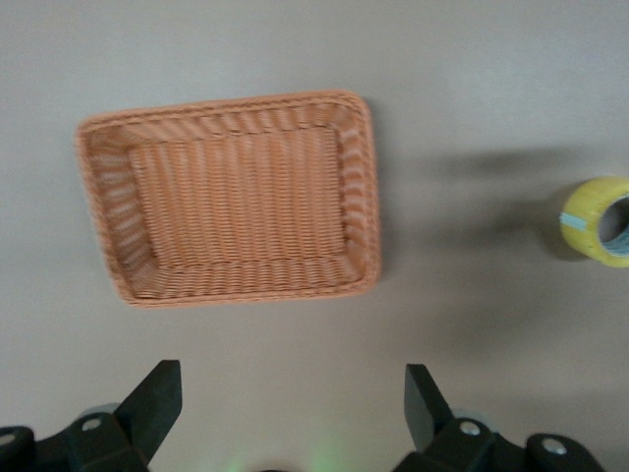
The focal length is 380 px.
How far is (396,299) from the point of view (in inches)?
21.60

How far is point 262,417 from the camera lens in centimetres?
61.2

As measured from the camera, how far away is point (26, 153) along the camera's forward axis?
0.505 meters

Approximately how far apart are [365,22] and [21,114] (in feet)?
1.490

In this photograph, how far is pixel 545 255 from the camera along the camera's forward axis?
0.526 metres

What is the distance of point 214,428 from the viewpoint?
621 mm

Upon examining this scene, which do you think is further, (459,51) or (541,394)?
(541,394)

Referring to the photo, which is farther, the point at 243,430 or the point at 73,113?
the point at 243,430

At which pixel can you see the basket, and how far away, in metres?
(364, 197), 0.451 metres

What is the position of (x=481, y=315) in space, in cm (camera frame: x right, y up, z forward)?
(23.8, -10.9, 55.2)

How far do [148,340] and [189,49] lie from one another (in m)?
0.416

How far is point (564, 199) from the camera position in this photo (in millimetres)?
504

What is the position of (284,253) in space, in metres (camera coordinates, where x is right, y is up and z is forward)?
(-0.046, -0.018, 0.530)

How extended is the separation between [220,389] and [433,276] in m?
0.373

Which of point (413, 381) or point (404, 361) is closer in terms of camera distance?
point (413, 381)

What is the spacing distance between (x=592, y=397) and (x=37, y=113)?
0.893 metres

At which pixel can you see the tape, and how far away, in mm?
(598, 221), 461 mm

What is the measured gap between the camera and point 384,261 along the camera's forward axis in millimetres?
533

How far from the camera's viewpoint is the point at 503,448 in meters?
0.103
